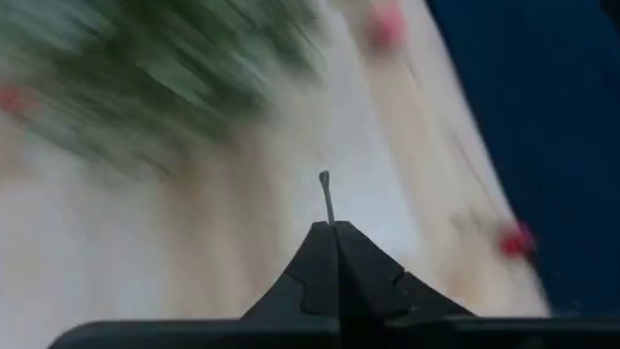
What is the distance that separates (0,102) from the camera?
287 mm

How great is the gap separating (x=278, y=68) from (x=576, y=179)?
0.801ft

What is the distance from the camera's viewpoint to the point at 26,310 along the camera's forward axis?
0.251m

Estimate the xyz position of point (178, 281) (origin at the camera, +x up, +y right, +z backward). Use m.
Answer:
(-0.073, -0.090, -0.263)

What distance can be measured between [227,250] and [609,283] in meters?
0.266

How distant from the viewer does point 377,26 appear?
33.8cm

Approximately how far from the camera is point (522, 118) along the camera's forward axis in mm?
316

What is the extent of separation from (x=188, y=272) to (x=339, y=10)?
250mm

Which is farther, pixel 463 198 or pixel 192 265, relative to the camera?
pixel 463 198

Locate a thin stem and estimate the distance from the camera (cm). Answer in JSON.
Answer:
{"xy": [325, 196], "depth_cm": 28.9}

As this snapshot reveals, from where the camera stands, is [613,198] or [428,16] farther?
[428,16]

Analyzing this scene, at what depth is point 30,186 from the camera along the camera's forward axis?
27.6 cm

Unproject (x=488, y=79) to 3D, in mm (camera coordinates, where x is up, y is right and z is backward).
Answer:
(78, 147, -326)

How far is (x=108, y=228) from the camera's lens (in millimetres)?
271

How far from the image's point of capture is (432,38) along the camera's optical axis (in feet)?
1.107

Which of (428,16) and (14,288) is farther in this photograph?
(428,16)

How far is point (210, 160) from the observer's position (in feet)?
0.956

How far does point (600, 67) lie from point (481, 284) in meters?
0.215
